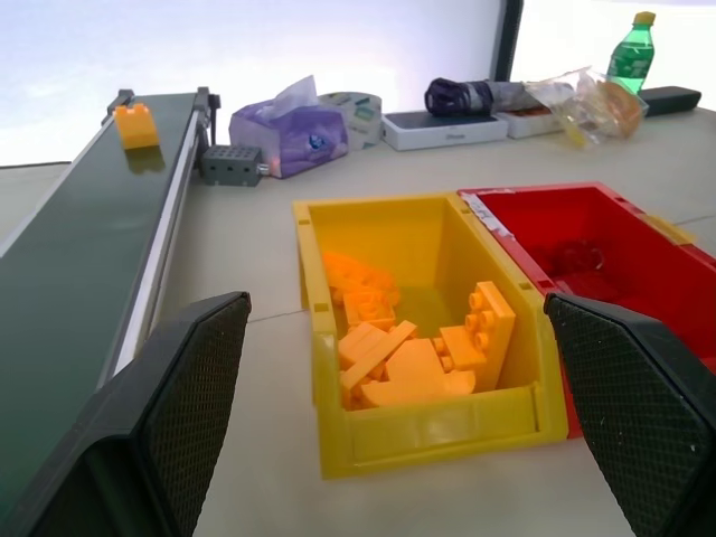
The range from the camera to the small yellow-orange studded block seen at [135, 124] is 0.417 m.
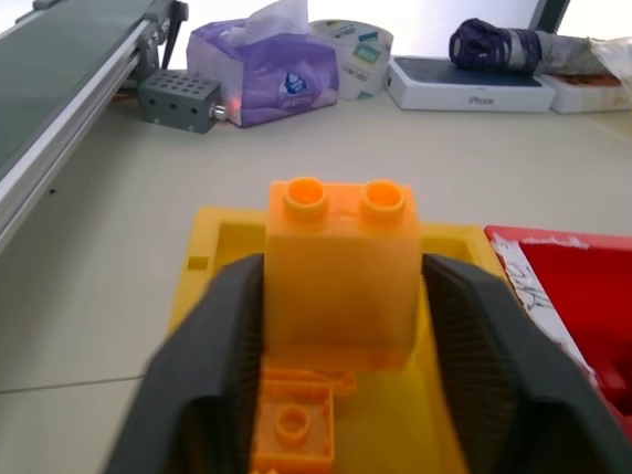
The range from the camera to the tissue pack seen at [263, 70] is 0.385 m.
